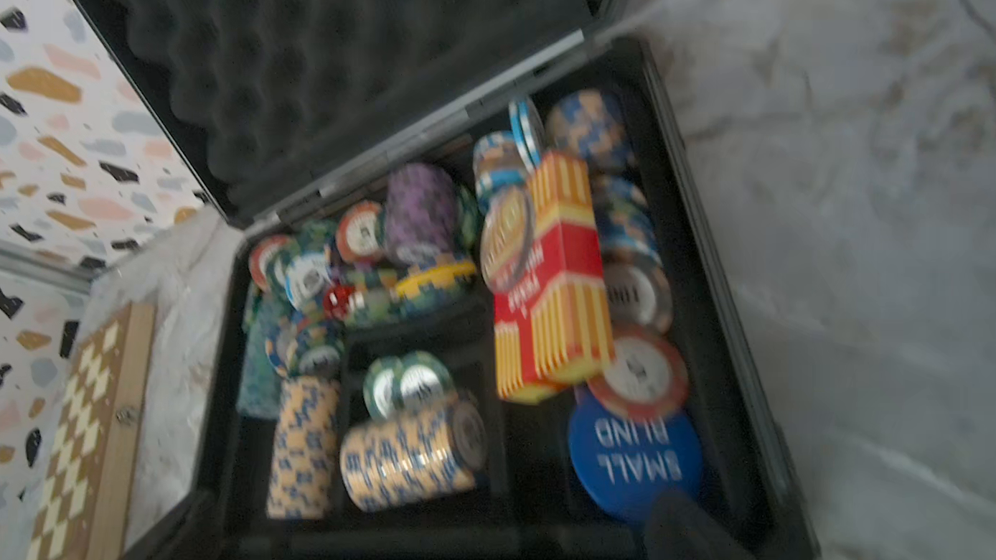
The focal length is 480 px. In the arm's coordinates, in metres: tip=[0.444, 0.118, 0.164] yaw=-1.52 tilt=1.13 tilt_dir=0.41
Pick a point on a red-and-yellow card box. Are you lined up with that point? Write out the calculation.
Red-and-yellow card box: at (552, 332)
Going straight down, the gripper lands at: (618, 536)
Offset right in the image ≈ -0.008 m
Offset up in the image ≈ 0.065 m
Image right, in the arm's axes = (cos(yaw), sin(yaw)) = (cos(-1.52), sin(-1.52)) = (0.051, -0.999)
Image up, in the arm's axes = (-sin(yaw), cos(yaw)) = (0.999, 0.051)
Move = offset right * image right + offset up * image up = -0.008 * (0.051, -0.999) + 0.065 * (0.999, 0.051) = (0.065, 0.011) m
Goal = tip + move = (0.444, 0.118) + (0.065, 0.011) = (0.509, 0.129) m
Length of the move = sqrt(0.065^2 + 0.011^2) = 0.066 m
Lined up (within 0.02 m)? 0.066 >= 0.02, so no
